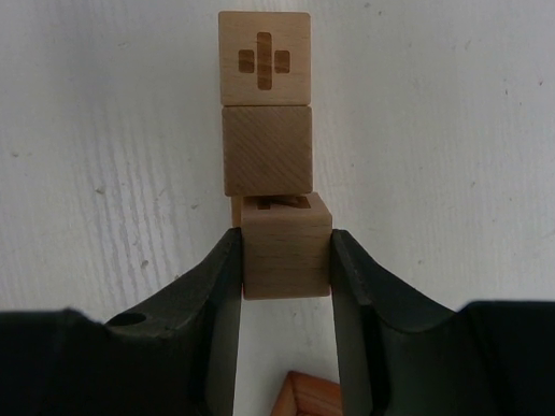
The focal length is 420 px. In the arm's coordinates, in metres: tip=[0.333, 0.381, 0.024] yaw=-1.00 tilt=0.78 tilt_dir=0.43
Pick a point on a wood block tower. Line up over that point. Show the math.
Wood block tower: pixel (282, 218)
Spot straight below the gripper: (290, 228)
Gap right in the image ≈ -0.005 m
Gap up in the image ≈ 0.007 m
Image right, in the arm's axes = (cos(yaw), sin(yaw)) = (cos(-1.00), sin(-1.00)) = (0.540, -0.841)
Image up, in the arm's axes = (-sin(yaw), cos(yaw)) = (0.841, 0.540)
Move = gap right × image right + gap up × image up = -0.005 × (0.540, -0.841) + 0.007 × (0.841, 0.540) = (0.003, 0.008) m
New position = tip + move = (0.333, 0.381) + (0.003, 0.008) = (0.336, 0.389) m
Length of the move = √(0.003² + 0.008²) = 0.009 m
Already lined up (within 0.02 m)? 0.009 < 0.02, so yes
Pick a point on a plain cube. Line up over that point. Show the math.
Plain cube: pixel (268, 139)
Spot straight below the gripper: (290, 228)
Gap right in the image ≈ -0.008 m
Gap up in the image ≈ 0.031 m
Image right, in the arm's axes = (cos(yaw), sin(yaw)) = (cos(-1.00), sin(-1.00)) = (0.540, -0.841)
Image up, in the arm's axes = (-sin(yaw), cos(yaw)) = (0.841, 0.540)
Move = gap right × image right + gap up × image up = -0.008 × (0.540, -0.841) + 0.031 × (0.841, 0.540) = (0.022, 0.023) m
New position = tip + move = (0.333, 0.381) + (0.022, 0.023) = (0.355, 0.404) m
Length of the move = √(0.022² + 0.023²) = 0.032 m
Already lined up (within 0.02 m)? 0.032 ≥ 0.02, so no
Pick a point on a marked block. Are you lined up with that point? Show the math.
Marked block: pixel (262, 44)
Spot straight below the gripper: (290, 228)
Gap right in the image ≈ -0.010 m
Gap up in the image ≈ 0.062 m
Image right, in the arm's axes = (cos(yaw), sin(yaw)) = (cos(-1.00), sin(-1.00)) = (0.540, -0.841)
Image up, in the arm's axes = (-sin(yaw), cos(yaw)) = (0.841, 0.540)
Move = gap right × image right + gap up × image up = -0.010 × (0.540, -0.841) + 0.062 × (0.841, 0.540) = (0.047, 0.042) m
New position = tip + move = (0.333, 0.381) + (0.047, 0.042) = (0.380, 0.423) m
Length of the move = √(0.047² + 0.042²) = 0.063 m
Lined up (within 0.02 m)? 0.063 ≥ 0.02, so no
